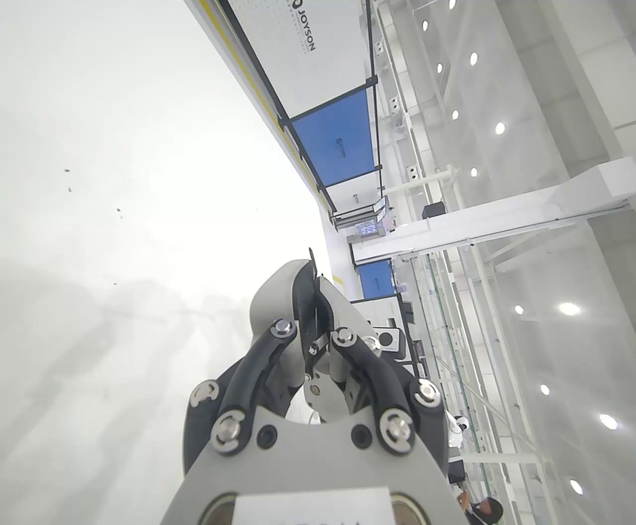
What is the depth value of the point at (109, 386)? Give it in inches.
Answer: 4.9
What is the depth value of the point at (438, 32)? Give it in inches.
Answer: 163.8
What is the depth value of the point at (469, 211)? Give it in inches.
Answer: 122.8
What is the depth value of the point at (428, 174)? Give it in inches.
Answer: 168.3
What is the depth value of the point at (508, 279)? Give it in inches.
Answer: 148.9
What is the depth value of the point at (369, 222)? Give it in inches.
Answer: 133.4
